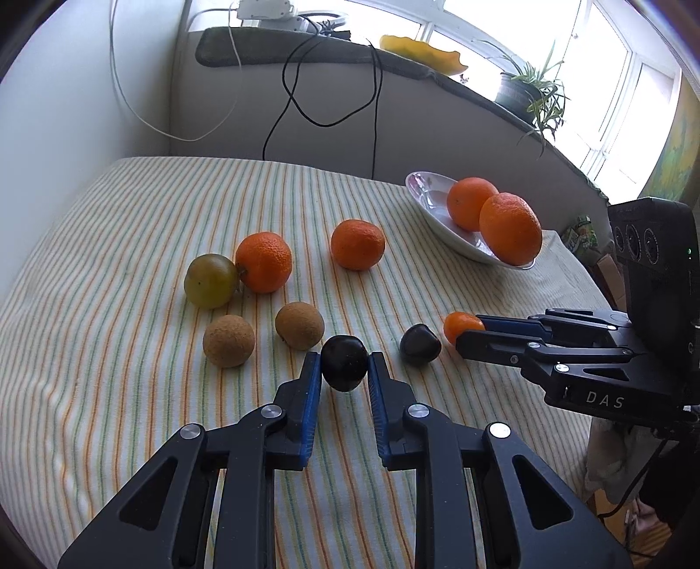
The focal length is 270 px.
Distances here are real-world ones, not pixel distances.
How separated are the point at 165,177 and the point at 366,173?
0.40m

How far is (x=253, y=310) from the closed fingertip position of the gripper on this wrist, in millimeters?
64

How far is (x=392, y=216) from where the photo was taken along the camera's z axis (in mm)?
275

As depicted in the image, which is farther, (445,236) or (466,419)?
(445,236)

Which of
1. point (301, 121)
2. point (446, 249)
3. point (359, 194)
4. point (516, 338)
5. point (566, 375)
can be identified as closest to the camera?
point (566, 375)

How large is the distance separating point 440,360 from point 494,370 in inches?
1.89

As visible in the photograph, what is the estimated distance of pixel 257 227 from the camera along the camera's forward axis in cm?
20.8

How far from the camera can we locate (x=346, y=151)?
482 mm

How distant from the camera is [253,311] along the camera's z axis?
15.5 centimetres

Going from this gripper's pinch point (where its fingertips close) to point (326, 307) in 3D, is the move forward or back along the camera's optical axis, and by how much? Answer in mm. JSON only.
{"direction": "forward", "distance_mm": 41}

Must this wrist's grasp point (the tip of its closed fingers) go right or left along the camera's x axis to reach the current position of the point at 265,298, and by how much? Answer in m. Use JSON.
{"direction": "left", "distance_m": 0.050}

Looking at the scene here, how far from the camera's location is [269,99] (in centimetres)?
37.4

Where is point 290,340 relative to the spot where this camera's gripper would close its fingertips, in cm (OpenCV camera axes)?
(-2.8, -0.9, 0.7)

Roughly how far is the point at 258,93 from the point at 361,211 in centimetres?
33.1

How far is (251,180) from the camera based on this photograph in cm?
25.3

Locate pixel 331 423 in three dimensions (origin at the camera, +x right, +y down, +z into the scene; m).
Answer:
(-0.006, 0.064, 0.120)

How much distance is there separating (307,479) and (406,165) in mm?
572

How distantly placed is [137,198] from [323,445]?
10.36 inches

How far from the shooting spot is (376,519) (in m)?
0.09

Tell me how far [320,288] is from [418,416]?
0.396 ft

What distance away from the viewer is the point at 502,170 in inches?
21.26

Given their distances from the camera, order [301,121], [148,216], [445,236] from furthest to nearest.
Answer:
[301,121]
[445,236]
[148,216]

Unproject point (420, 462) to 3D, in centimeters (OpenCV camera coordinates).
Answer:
(2.2, 5.0, 6.5)

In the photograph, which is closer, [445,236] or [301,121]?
[445,236]

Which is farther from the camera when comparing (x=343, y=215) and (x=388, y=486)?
(x=343, y=215)

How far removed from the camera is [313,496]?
3.64 inches

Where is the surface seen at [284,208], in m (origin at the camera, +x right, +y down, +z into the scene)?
(-0.055, -0.074, 0.231)
